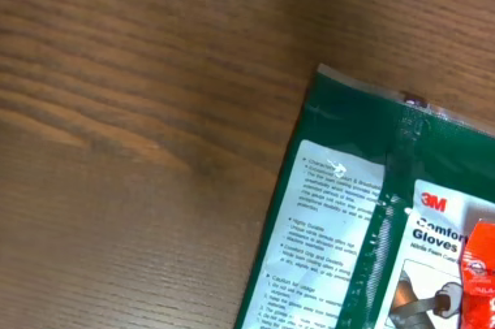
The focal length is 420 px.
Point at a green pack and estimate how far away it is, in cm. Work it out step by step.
Location: (396, 173)
Endpoints: (258, 252), (458, 317)
Span in the image = sqrt((458 - 258)^2 + (317 - 252)^2) = 210 px
Actual span: about 11.6 cm
Distance from the camera = focal length * actual span / span in the image = 420 * 11.6 / 210 = 23.2 cm
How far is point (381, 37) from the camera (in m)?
0.257
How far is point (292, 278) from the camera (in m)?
0.237
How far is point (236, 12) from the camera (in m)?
0.252
